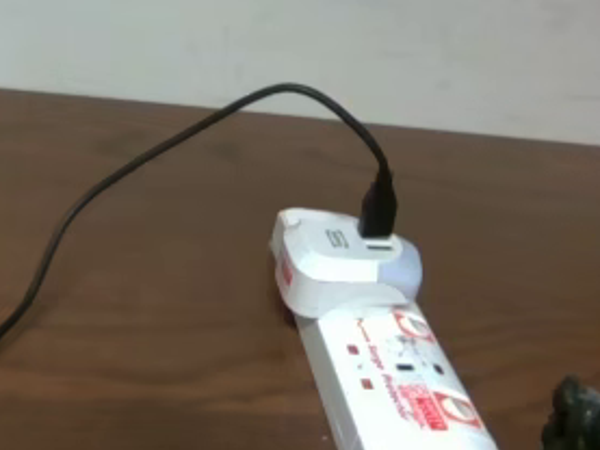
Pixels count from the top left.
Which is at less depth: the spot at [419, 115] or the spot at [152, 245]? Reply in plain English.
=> It looks like the spot at [152, 245] is nearer.
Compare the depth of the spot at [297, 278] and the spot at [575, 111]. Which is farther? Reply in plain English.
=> The spot at [575, 111] is farther.
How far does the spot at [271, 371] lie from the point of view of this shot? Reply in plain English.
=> 0.353 m, roughly.
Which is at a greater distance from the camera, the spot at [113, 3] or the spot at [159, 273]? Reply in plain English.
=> I think the spot at [113, 3].
